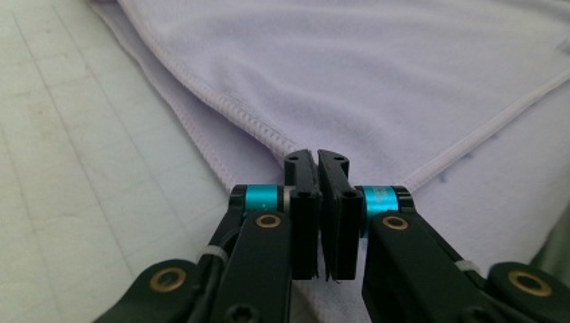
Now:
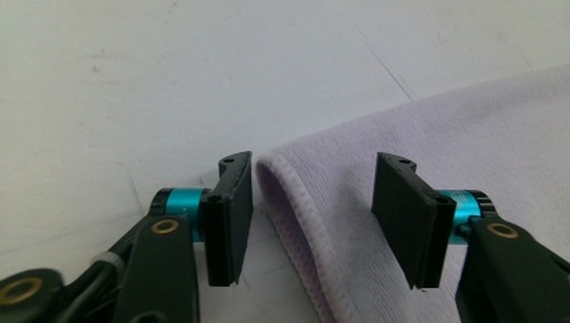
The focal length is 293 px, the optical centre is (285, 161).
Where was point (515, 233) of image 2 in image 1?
on the gripper
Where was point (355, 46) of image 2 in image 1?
out of view
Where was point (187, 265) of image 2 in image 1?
on the gripper
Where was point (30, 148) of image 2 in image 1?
out of view
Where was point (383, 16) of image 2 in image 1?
out of view
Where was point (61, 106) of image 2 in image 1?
out of view
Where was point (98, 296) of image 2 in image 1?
on the gripper
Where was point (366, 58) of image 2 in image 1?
out of view
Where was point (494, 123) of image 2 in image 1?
out of view
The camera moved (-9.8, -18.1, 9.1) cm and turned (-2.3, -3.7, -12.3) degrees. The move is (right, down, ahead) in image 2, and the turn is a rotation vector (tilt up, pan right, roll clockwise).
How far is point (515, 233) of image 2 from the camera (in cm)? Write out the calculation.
In image 1: it moves with the camera, so can't triangulate
Depth ≈ 6.4 cm
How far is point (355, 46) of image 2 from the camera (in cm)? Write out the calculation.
In image 1: out of view, so can't triangulate
Depth ≈ 17.8 cm
